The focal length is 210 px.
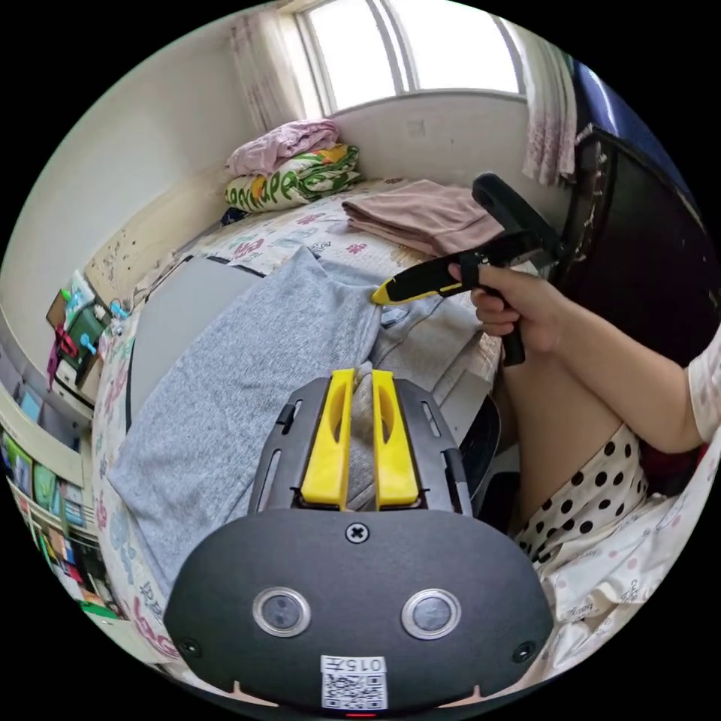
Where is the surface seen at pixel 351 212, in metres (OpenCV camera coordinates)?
(-0.036, -0.487, 0.560)

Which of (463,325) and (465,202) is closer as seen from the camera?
(463,325)

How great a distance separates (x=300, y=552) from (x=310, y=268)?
44.5 centimetres

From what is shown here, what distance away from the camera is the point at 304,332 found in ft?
1.01

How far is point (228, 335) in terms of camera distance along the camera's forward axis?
13.28 inches

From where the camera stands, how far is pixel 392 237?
481mm

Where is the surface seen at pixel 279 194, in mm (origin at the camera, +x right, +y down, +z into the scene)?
(-512, -1063, 972)

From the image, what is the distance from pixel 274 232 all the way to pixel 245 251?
173 millimetres

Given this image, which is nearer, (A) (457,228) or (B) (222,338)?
(B) (222,338)

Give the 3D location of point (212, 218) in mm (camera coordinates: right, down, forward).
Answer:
(-1506, -1505, 1475)

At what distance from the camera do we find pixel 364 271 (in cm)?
39.9

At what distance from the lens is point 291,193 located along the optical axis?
0.96 meters

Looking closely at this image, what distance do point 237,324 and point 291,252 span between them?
35.3 centimetres

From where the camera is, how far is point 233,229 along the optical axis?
3.997 ft

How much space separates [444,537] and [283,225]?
1.14 m

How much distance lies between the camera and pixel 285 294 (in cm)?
37.2

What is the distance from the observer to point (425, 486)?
63 mm

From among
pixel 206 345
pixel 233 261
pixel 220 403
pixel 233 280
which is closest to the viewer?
pixel 220 403

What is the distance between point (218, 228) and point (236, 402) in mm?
2207

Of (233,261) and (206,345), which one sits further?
(233,261)

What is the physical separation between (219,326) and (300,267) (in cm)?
20.4

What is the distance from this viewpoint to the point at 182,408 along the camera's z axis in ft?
0.84

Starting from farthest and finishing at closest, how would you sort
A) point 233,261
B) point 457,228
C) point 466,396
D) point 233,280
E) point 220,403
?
1. point 233,261
2. point 233,280
3. point 457,228
4. point 220,403
5. point 466,396
